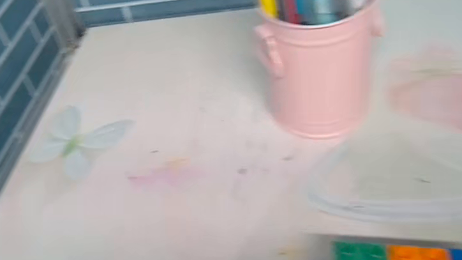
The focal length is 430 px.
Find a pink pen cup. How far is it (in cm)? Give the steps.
Location: (315, 59)
Endpoints: (259, 57), (372, 47)
Span in pixels = √((372 - 259)² + (57 - 47)²) = 113 px
True span ≈ 9.2 cm
Distance = focal length × true span / span in pixels = 430 × 9.2 / 113 = 35.0 cm
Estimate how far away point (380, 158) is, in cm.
36.1
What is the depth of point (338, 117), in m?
0.38
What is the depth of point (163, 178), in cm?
40.6
